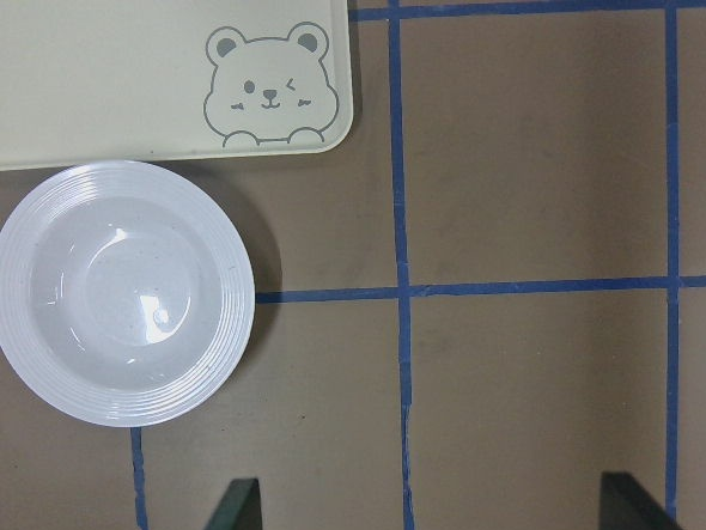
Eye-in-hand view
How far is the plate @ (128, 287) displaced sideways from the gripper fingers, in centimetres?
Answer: left 23.9 centimetres
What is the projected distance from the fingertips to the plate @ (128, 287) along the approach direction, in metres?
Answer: approx. 0.332 metres
